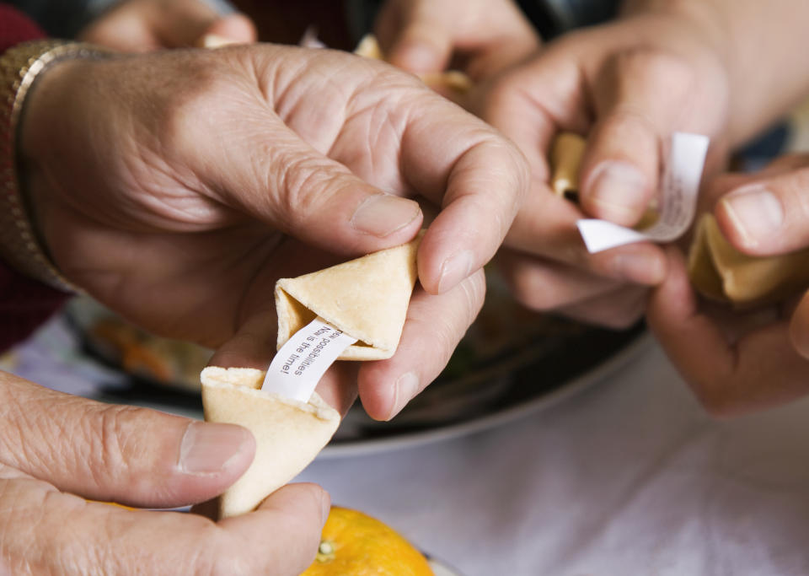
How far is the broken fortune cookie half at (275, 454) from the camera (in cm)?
33.4
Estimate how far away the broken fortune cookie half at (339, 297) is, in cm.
35.2
